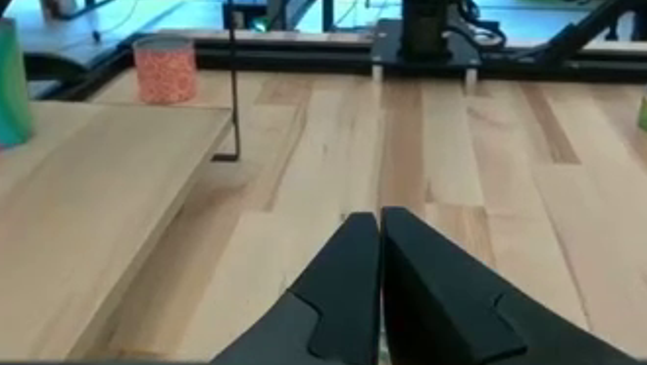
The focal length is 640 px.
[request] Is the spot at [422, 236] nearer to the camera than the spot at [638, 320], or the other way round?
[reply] spot at [422, 236]
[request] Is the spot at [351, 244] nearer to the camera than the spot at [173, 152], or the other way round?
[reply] spot at [351, 244]
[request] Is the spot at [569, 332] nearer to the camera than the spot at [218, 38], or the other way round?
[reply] spot at [569, 332]
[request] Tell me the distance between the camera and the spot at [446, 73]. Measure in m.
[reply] 0.724
